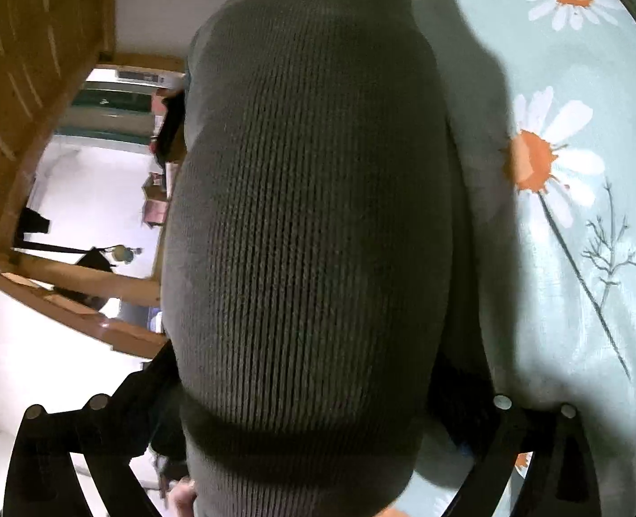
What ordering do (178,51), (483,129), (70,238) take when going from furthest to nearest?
(70,238) → (178,51) → (483,129)

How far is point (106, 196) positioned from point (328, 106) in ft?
8.561

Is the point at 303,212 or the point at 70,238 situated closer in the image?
the point at 303,212

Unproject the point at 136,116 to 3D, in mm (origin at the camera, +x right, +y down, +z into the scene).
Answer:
(-1373, -1119, 1568)

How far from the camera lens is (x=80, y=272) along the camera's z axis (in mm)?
718

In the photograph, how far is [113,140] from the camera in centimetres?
174.8

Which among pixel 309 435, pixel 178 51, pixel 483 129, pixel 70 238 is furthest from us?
pixel 70 238

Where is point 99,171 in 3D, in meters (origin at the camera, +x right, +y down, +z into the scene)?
(-1.937, -0.808, 1.796)

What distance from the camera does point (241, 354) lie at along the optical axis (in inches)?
2.35

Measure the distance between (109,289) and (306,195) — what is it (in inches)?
40.14

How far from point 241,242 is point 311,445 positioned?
0.057 meters

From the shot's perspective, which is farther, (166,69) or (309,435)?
(166,69)

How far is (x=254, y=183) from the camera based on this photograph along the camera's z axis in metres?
0.074

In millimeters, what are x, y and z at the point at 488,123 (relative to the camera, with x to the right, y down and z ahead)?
(68, -54, 84)

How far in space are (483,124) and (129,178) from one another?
260.9cm

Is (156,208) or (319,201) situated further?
(156,208)

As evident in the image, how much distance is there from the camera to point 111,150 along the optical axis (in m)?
1.818

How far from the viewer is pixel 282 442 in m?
0.059

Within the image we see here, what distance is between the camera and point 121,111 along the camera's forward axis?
57.46 inches

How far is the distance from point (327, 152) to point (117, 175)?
263.2 cm

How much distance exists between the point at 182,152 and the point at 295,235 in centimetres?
127.1

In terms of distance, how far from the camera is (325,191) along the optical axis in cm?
7.3

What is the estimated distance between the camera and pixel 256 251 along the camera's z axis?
0.236ft
